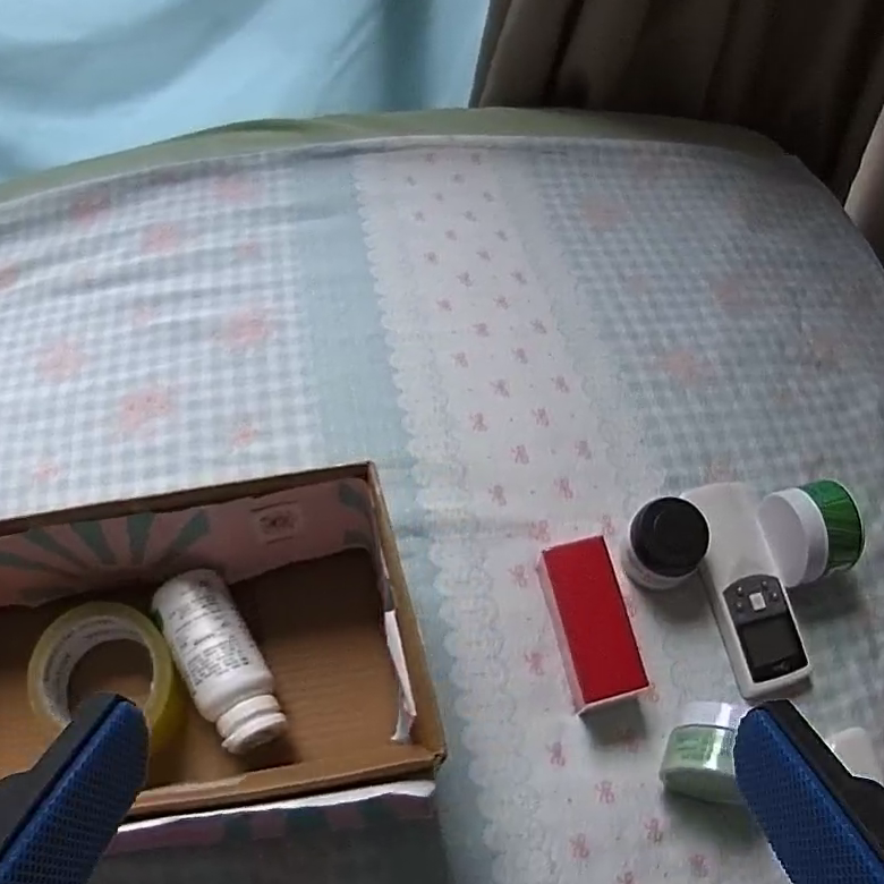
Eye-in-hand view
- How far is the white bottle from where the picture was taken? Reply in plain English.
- The depth of the white bottle is 37 centimeters.
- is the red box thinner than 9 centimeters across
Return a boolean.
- true
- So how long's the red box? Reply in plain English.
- End to end, the red box spans about 10 centimeters.
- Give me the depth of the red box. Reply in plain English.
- The distance from the camera to the red box comes out to 41 centimeters.
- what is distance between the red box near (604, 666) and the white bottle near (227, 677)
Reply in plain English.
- Going straight from the red box near (604, 666) to the white bottle near (227, 677) covers 22 centimeters.
